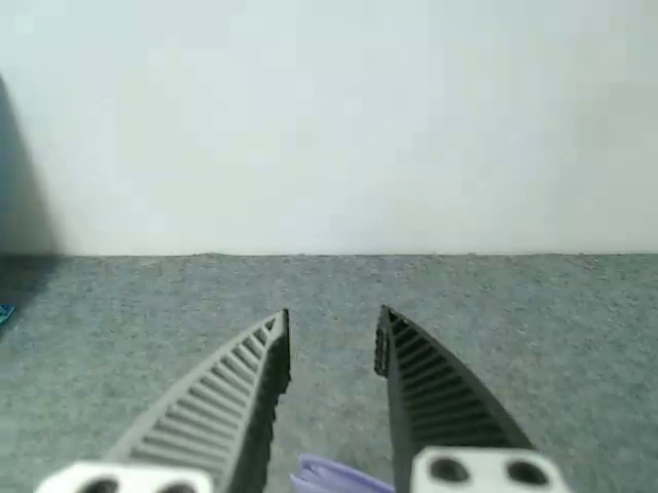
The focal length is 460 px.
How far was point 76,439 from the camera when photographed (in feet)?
1.19

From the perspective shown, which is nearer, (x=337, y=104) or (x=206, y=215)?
(x=337, y=104)

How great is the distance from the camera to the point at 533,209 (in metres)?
0.55

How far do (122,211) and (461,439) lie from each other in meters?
0.50

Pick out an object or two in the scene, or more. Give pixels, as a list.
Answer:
- pouch [334,476]

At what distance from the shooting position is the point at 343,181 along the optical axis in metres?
0.51

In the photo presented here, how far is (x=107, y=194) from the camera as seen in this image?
19.45 inches

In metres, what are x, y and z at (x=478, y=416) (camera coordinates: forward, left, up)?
(0.088, -0.028, -0.032)

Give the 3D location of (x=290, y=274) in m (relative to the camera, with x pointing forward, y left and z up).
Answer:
(0.532, 0.043, -0.032)

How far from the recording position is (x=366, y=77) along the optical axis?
0.45m

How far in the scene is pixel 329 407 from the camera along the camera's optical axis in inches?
15.66

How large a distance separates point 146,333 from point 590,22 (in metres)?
0.51

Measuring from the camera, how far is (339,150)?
48.6 cm

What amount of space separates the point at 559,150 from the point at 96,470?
536 mm

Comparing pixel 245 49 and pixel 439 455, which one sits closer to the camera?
pixel 439 455

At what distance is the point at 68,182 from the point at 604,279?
1.987 feet

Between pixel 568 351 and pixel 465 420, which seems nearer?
pixel 465 420

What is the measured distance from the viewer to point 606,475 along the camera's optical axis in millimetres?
363
